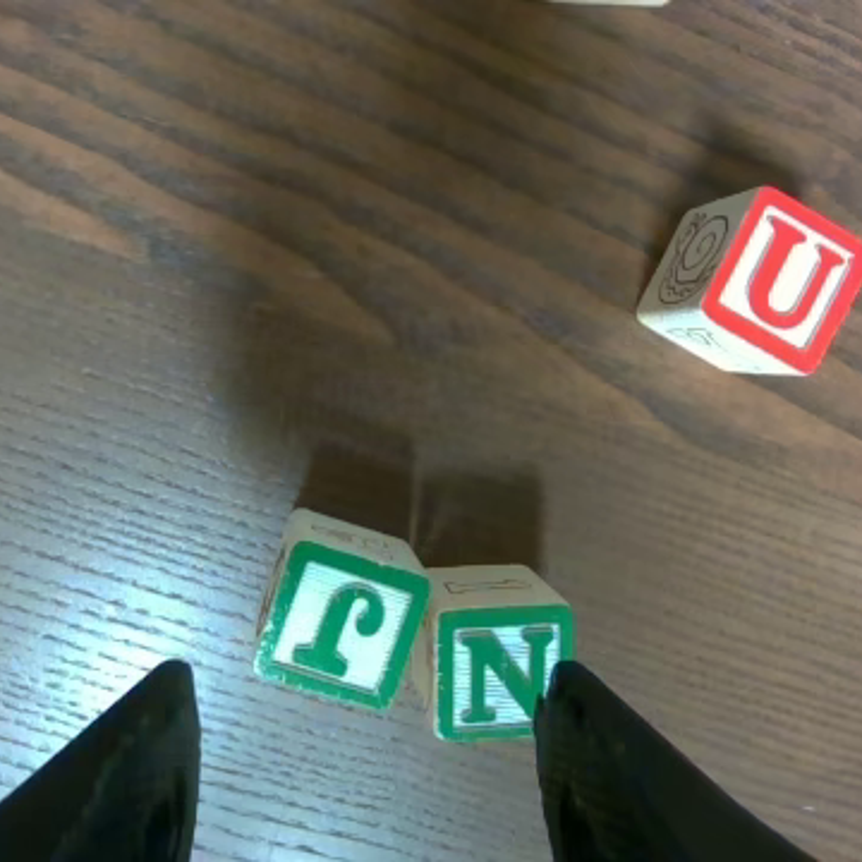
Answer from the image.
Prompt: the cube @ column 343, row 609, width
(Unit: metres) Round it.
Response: Looks like 0.03 metres.

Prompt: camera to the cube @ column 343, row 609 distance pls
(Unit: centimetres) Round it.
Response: It's roughly 16 centimetres from the lens.

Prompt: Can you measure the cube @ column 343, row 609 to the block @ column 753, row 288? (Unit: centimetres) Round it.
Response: Approximately 11 centimetres.

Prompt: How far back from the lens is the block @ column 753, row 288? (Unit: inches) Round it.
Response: It's 6 inches away.

